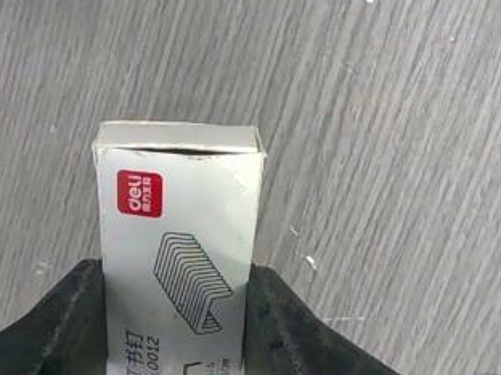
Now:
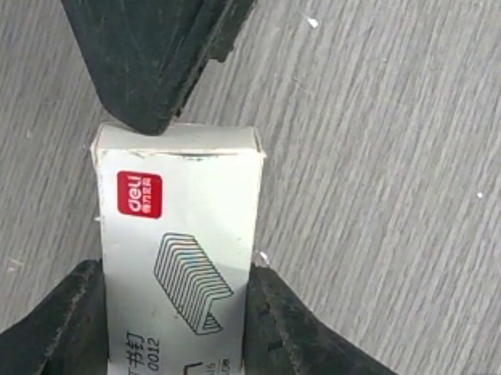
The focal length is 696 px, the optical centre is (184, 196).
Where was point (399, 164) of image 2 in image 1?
[466, 159]
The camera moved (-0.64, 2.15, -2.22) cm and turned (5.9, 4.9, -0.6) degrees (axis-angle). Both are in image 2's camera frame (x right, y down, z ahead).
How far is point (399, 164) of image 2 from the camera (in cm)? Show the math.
In image 1: (466, 159)
Lens distortion: small
With the camera's turn undone = (466, 159) rotated by (-5.9, -4.9, 0.6) degrees = (399, 233)
Disparity in y = 233 - 164 = 69 px
Pixels from centre = 233 - 196 = 37 px
Depth = (focal length × move down - pixels from centre × move ahead) / disparity = (696 × 2.15 - 37 × (-2.22)) / 69 = (1496.4 - (-82.14)) / 69 = 1578.54 / 69 = 22.9 cm
